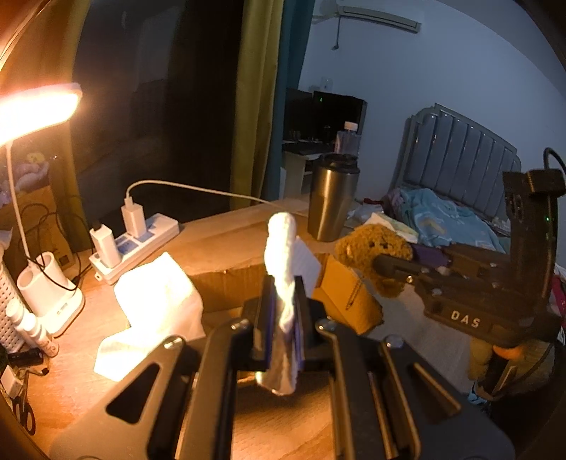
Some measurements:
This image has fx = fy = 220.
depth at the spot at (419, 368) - 0.050 metres
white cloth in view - YES
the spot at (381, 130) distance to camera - 1.701 metres
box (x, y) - (339, 293)
